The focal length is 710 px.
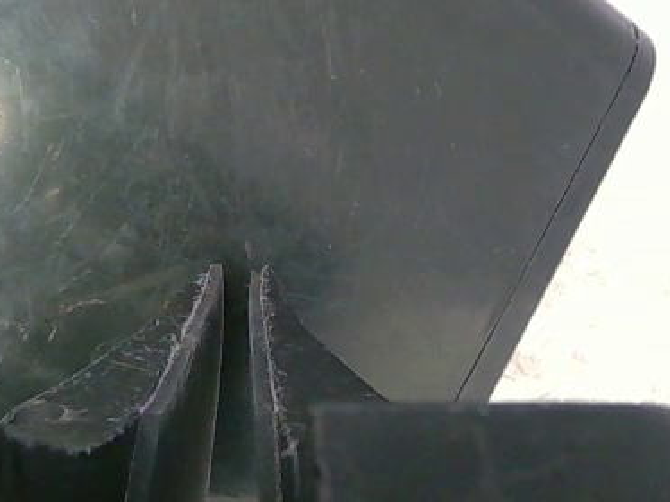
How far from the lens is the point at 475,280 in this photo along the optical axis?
173 mm

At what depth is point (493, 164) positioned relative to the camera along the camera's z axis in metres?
0.174

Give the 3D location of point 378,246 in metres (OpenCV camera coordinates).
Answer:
(0.010, -0.001, 0.165)

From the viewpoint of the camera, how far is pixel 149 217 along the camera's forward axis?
5.79 inches

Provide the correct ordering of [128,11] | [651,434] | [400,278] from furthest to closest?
[400,278], [128,11], [651,434]

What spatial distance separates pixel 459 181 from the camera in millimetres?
171

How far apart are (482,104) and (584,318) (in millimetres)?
267

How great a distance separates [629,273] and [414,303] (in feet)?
0.955

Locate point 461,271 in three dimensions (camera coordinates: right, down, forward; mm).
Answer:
(29, 5, 172)

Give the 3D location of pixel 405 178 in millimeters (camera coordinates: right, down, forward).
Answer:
(16, -17, 167)

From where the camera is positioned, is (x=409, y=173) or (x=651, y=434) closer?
(x=651, y=434)

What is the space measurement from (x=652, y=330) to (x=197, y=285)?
36.2cm

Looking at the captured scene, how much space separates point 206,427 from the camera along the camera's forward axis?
13.3cm

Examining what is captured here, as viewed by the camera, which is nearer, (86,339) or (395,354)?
(86,339)

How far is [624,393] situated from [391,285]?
30.2cm

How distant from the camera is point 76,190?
0.142 m

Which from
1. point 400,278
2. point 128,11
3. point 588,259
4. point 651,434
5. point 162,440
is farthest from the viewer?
point 588,259

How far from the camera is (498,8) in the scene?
0.573ft

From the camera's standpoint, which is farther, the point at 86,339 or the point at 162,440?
the point at 86,339

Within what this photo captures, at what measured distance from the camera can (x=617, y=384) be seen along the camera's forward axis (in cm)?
41.8

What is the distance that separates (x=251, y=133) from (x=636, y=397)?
0.345m

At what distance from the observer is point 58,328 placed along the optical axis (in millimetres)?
142

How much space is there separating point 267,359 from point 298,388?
11mm
